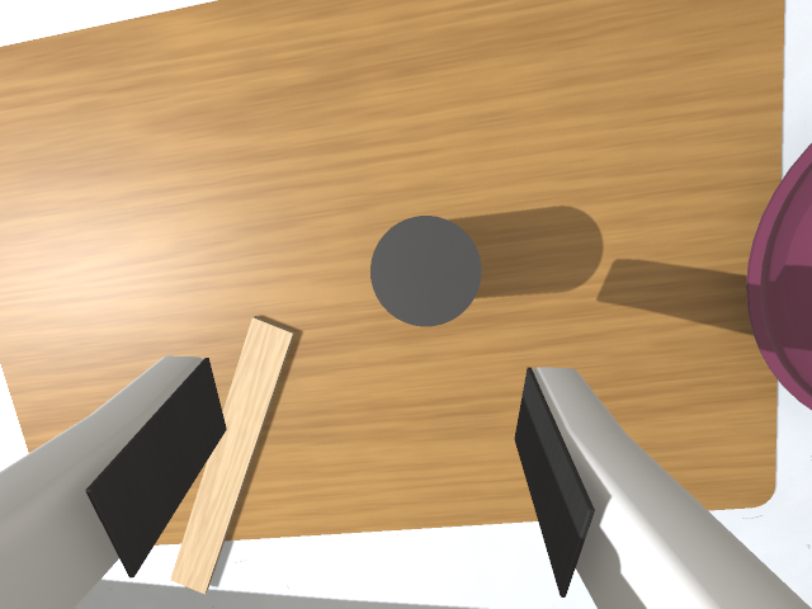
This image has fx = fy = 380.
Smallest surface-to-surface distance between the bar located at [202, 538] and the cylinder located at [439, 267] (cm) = 6.2
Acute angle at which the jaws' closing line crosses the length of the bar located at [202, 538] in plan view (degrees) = 70
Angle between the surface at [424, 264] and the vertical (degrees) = 90
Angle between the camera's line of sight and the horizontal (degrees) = 79
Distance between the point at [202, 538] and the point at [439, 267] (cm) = 22.9
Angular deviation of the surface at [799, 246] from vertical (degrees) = 90
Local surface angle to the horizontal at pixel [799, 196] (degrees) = 20
